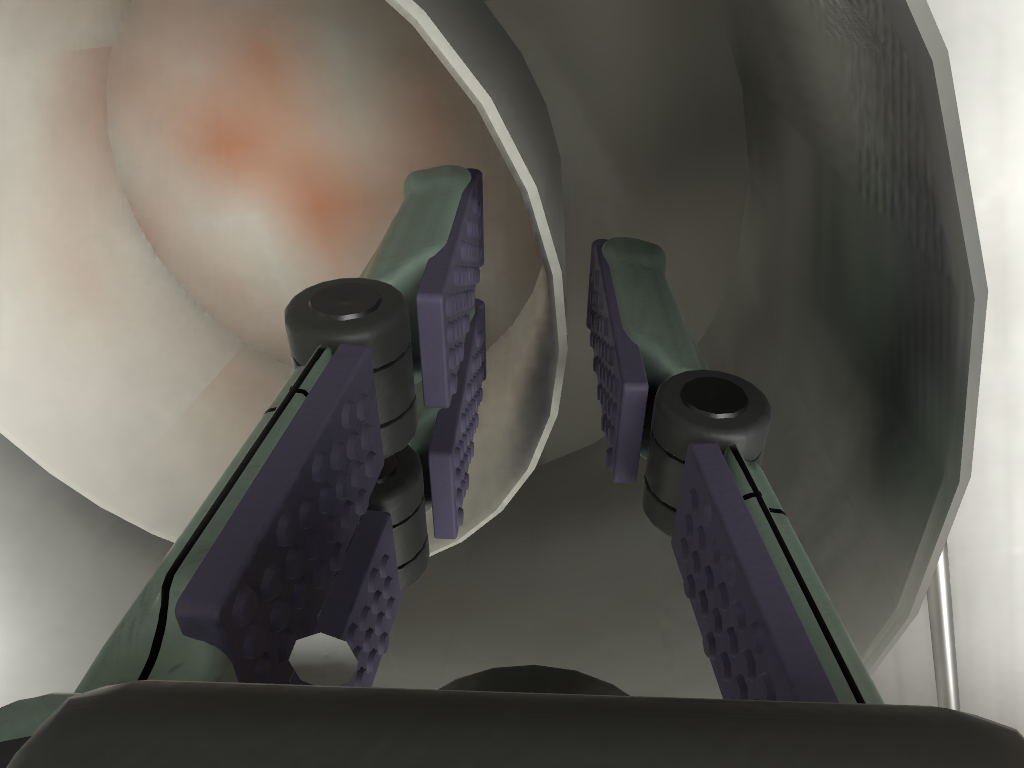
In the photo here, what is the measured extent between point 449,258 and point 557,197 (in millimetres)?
41

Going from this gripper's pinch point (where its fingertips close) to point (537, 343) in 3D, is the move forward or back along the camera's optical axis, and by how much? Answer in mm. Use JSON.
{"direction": "forward", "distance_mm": 26}

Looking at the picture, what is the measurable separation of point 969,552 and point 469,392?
0.683 ft

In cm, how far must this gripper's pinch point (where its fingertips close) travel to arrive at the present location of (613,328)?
2.1

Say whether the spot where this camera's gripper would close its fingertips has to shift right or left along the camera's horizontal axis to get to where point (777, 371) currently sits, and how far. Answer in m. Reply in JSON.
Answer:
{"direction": "right", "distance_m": 0.044}

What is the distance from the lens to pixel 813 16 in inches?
3.17

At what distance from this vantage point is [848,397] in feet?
0.348

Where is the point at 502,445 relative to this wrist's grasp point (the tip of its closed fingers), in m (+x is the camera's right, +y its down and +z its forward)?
(-0.006, 0.023, 0.025)

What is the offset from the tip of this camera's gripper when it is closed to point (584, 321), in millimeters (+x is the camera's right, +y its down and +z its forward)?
(14, -6, 59)

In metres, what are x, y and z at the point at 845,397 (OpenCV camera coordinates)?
(0.047, 0.002, 0.107)

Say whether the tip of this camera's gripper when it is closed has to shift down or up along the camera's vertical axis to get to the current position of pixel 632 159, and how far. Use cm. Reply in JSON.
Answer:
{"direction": "up", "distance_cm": 3.9}

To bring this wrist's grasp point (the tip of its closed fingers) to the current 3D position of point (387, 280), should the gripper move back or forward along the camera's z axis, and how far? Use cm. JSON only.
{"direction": "back", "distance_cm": 3.3}

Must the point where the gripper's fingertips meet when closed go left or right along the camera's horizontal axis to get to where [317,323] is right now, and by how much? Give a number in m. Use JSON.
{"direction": "left", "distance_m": 0.027}

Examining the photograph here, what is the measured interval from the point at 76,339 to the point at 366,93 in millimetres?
93

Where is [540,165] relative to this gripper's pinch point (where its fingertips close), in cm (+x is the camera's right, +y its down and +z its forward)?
(0.0, -2.5, -1.1)

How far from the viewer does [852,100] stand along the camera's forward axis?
7.9cm

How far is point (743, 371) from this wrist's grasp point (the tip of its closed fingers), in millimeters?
50

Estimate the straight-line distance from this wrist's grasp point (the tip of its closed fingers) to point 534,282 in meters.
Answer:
0.054

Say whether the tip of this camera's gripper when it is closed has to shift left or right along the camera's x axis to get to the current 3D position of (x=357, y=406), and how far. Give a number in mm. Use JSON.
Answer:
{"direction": "left", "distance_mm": 21}

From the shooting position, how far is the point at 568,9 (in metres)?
0.152
